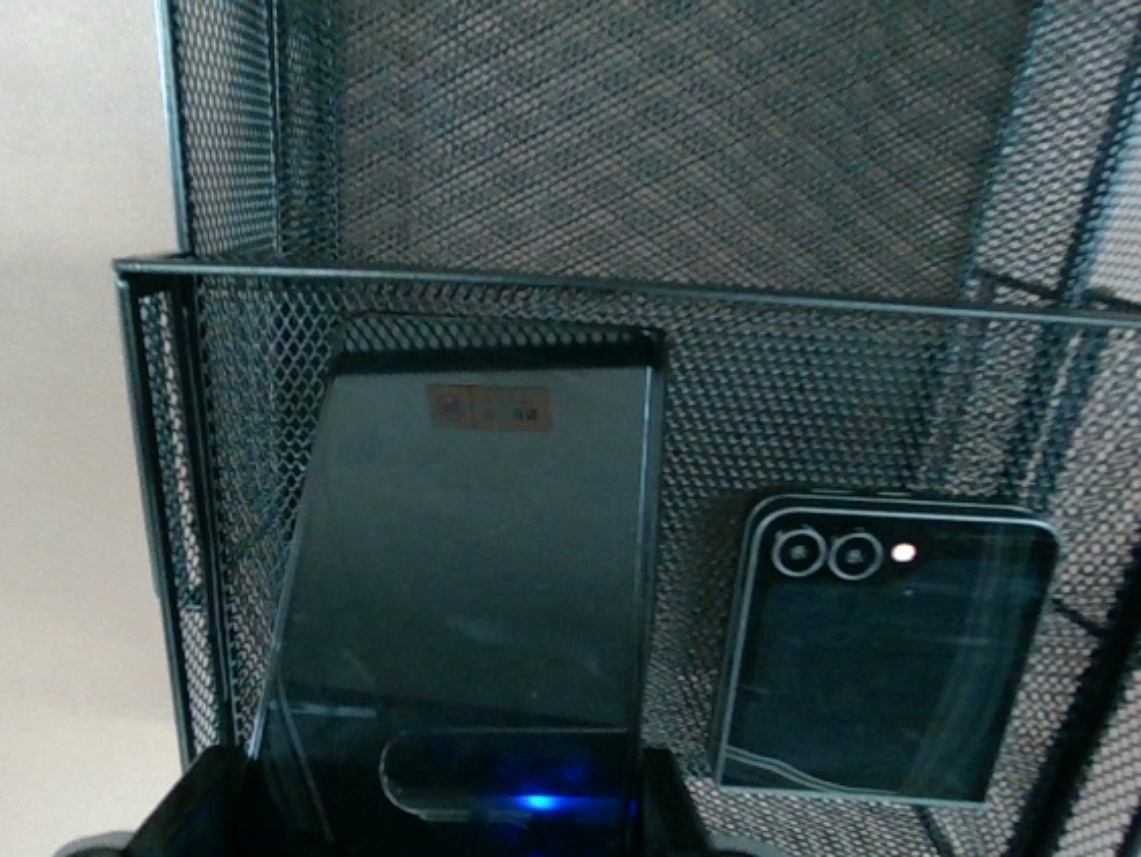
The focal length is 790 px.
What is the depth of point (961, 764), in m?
0.202
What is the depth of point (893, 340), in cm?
29.4
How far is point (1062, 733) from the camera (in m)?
0.219
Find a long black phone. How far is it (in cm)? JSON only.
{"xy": [458, 654], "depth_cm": 14.5}
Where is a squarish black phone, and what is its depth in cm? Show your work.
Pixel: (879, 654)
Edges: (727, 635), (1025, 660)
Size in pixels = √((1025 − 727)² + (660 − 635)²) = 299 px
Actual size ≈ 7.3 cm
Distance = focal length × actual size / size in pixels = 790 × 7.3 / 299 = 19.3 cm
